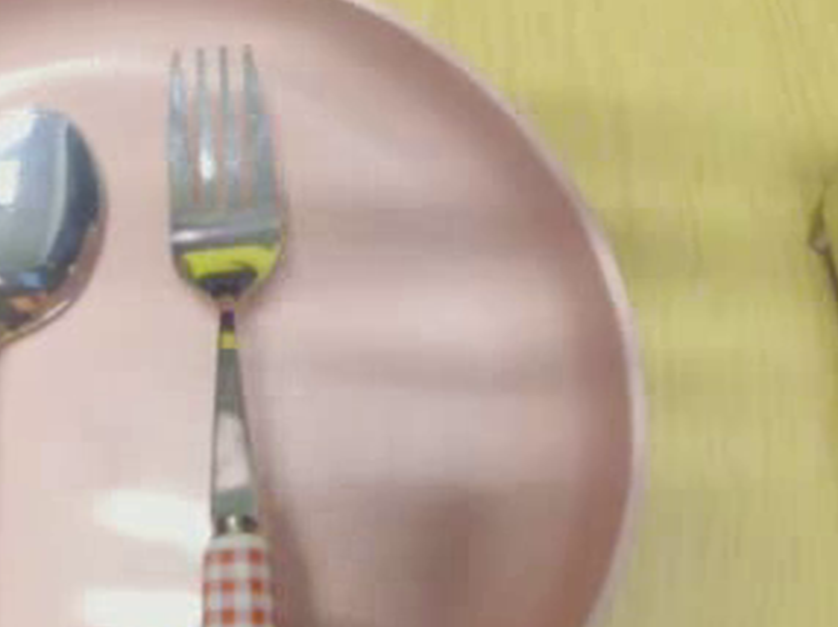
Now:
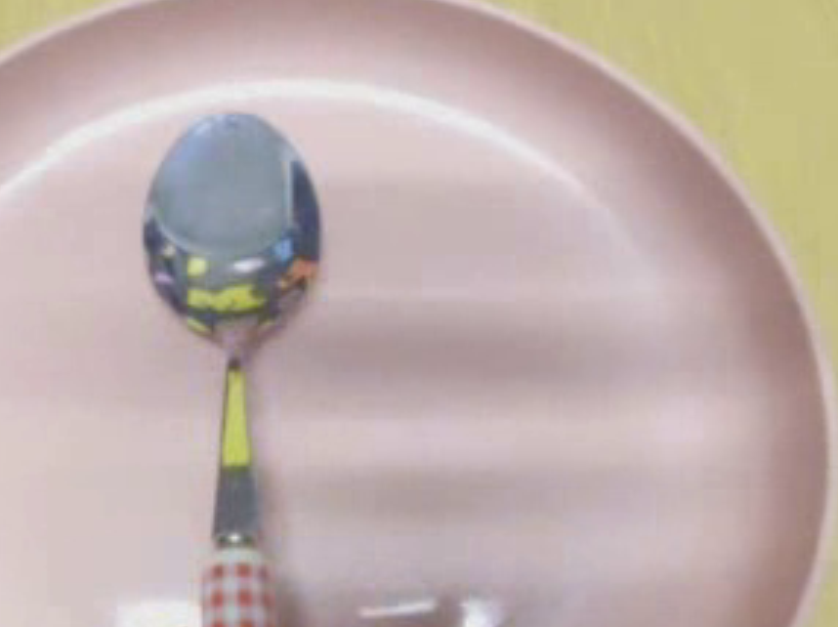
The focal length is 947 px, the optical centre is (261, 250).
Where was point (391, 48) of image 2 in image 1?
[245, 27]
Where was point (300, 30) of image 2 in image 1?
[155, 6]
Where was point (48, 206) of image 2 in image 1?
out of view
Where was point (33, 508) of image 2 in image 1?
out of view
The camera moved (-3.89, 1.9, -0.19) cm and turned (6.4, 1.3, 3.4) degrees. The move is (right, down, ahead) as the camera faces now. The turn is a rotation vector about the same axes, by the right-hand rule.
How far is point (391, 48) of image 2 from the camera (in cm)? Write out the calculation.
Same point in image 1: (245, 27)
Lens distortion: too large to triangulate
Depth ~ 20.2 cm
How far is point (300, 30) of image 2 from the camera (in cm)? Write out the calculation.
Same point in image 1: (155, 6)
Lens distortion: too large to triangulate
Depth ~ 20.3 cm
